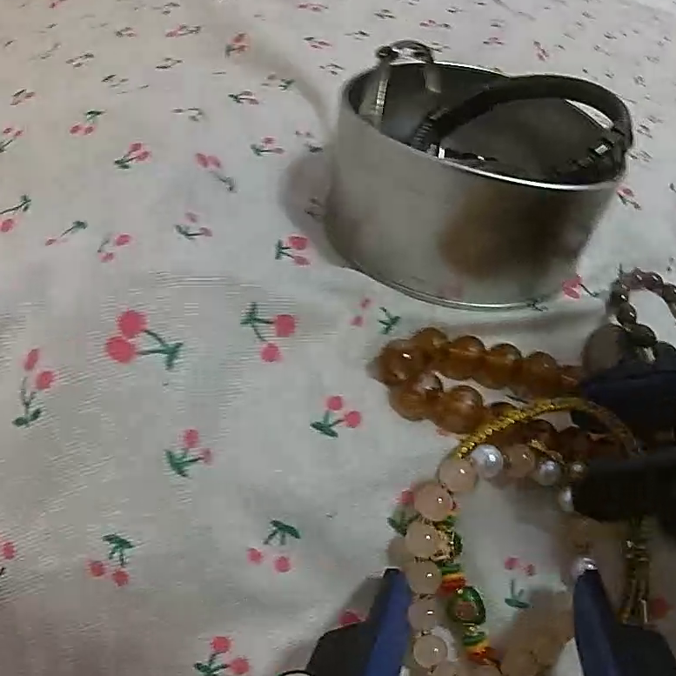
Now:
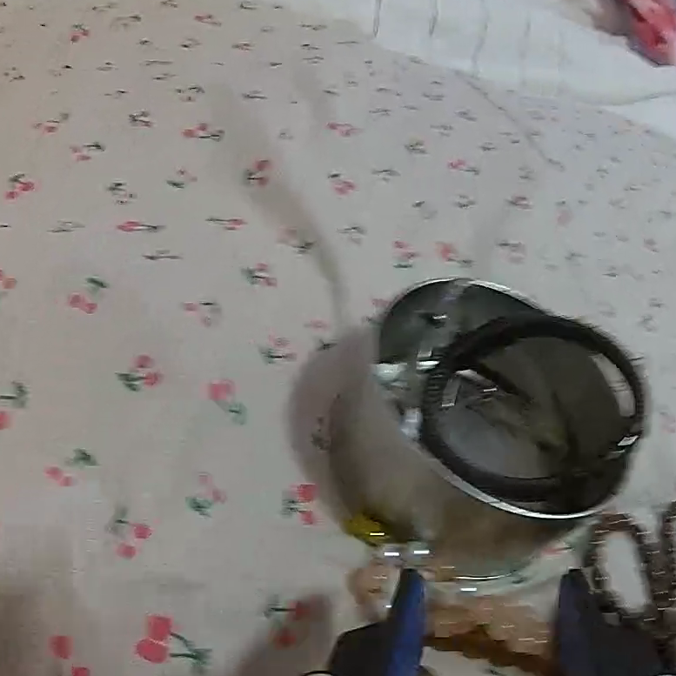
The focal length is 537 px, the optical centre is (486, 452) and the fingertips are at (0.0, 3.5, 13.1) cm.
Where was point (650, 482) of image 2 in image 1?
[674, 250]
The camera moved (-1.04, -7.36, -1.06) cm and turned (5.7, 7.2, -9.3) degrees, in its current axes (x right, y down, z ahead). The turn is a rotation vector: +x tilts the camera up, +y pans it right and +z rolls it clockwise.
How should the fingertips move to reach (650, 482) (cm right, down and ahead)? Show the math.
Same point in image 1: (674, 250)
Lens distortion: too large to triangulate
Depth: about 25.6 cm
Right of the camera: about 8.1 cm
Down from the camera: about 1.5 cm
From the fingertips = (right, down, depth) - fingertips = (8.1, 1.5, 25.6) - (0.0, 3.5, 13.1) = (8.1, -2.0, 12.5) cm
Between the fingers? no
